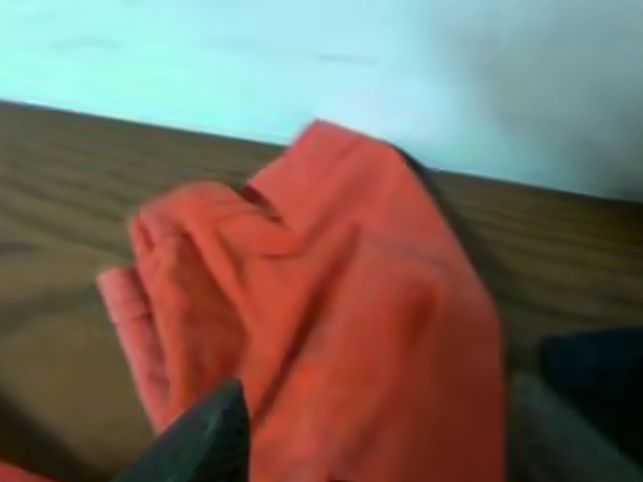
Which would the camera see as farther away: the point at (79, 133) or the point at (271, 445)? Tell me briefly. The point at (79, 133) is further away.
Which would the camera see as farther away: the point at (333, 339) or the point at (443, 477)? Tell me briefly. The point at (333, 339) is further away.
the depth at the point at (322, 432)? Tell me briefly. The point at (322, 432) sits about 6.6 inches away.
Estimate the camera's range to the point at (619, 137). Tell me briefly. I'd say 7.5 inches.
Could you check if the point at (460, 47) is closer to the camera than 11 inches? Yes
